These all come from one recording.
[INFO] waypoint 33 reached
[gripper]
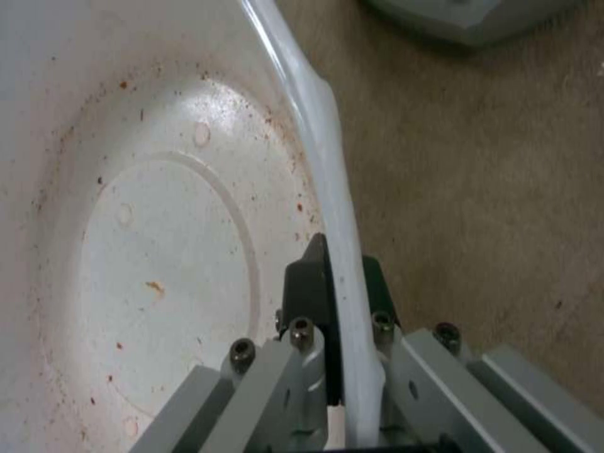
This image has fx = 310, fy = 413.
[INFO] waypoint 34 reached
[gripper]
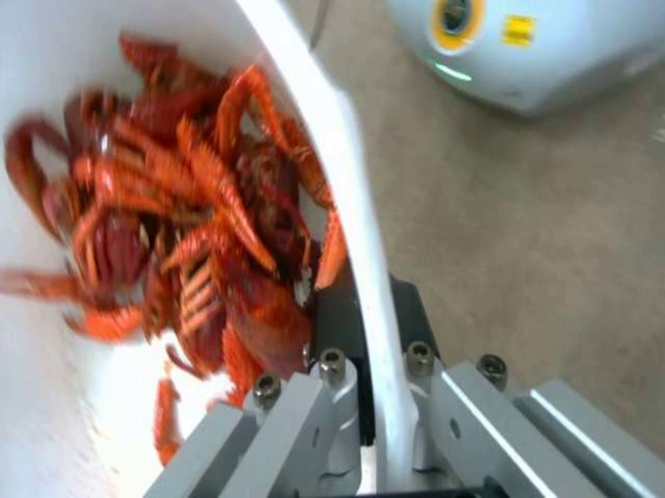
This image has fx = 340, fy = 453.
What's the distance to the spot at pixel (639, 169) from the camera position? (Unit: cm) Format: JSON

{"value_cm": 63.4}

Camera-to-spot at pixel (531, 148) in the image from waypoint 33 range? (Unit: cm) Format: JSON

{"value_cm": 56.2}

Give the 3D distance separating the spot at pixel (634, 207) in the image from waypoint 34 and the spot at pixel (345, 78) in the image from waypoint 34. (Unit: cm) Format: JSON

{"value_cm": 66.8}

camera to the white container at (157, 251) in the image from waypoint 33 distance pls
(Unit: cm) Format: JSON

{"value_cm": 19.1}

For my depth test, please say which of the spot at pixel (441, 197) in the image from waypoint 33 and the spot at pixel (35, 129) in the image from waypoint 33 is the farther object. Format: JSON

{"value": "spot at pixel (441, 197) in the image from waypoint 33"}

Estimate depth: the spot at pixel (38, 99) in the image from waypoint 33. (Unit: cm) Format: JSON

{"value_cm": 17.7}

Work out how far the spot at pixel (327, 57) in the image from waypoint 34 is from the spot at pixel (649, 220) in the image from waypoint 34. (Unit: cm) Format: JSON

{"value_cm": 76.4}

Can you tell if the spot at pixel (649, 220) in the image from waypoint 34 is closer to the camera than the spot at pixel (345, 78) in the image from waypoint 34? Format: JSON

{"value": true}

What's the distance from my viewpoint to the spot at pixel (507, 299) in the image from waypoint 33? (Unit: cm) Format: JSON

{"value_cm": 58.8}

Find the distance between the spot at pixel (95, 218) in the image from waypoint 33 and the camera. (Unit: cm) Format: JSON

{"value_cm": 19.8}

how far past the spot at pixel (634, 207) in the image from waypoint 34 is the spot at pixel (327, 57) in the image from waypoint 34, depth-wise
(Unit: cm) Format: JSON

{"value_cm": 29.8}

